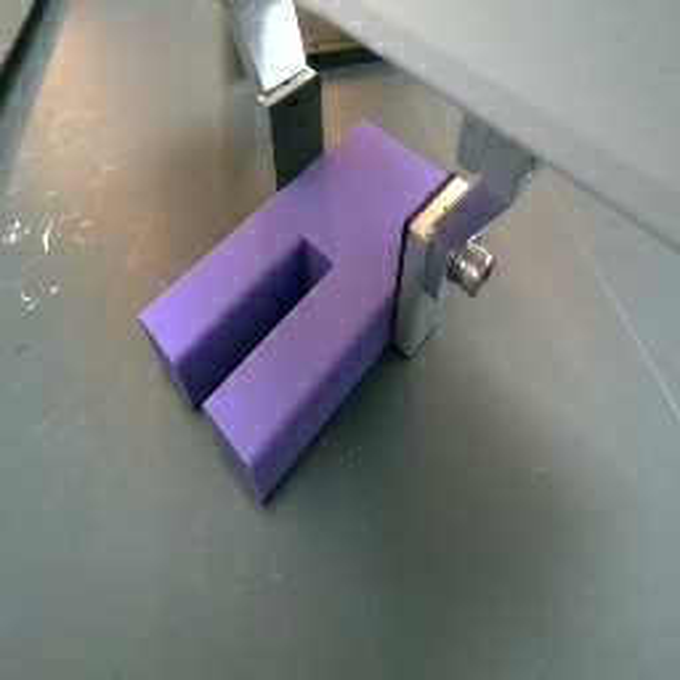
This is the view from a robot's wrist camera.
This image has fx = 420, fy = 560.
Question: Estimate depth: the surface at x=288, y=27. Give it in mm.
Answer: Somewhere near 136 mm.

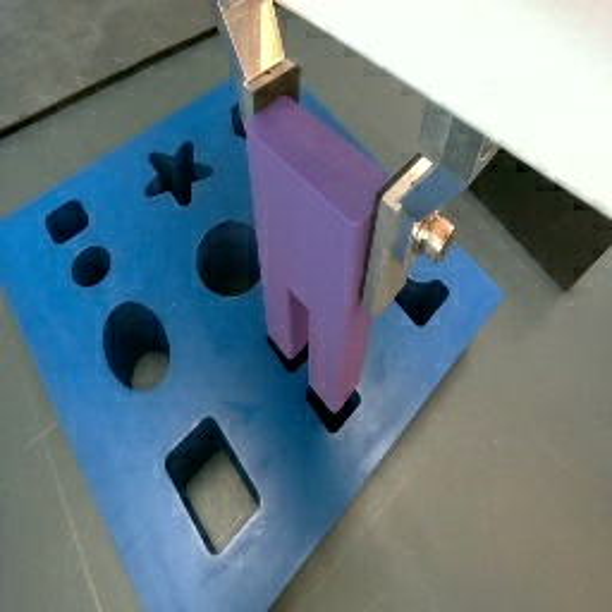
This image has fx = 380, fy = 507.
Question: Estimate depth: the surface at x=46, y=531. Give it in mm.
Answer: Somewhere near 208 mm.

